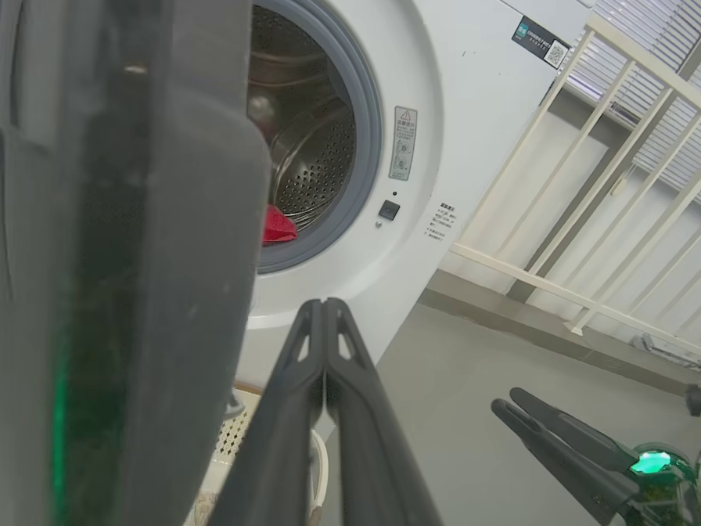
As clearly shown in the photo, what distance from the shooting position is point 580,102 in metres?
1.488

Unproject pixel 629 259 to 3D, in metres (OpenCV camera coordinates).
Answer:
(1.248, -0.012, 1.766)

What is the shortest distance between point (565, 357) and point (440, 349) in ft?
2.574

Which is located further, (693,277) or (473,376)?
(693,277)

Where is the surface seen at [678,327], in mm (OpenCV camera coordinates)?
(1693, 336, 2014)

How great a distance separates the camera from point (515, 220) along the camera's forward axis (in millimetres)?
1668

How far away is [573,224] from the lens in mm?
1667

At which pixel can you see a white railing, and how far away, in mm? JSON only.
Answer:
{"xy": [682, 201], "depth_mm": 1639}

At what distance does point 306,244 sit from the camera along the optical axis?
52.0 cm

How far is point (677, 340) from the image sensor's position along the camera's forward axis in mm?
2038

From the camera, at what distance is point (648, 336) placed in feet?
6.602

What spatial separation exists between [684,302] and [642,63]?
121.0 centimetres

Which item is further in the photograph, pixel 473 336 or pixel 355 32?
pixel 473 336

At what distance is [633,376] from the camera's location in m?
1.866

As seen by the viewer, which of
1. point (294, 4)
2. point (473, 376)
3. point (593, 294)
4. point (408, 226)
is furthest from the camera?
point (593, 294)

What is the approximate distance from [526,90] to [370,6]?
19.4 centimetres

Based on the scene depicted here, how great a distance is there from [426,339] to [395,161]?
3.138 feet

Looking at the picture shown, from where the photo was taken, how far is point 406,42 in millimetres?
413
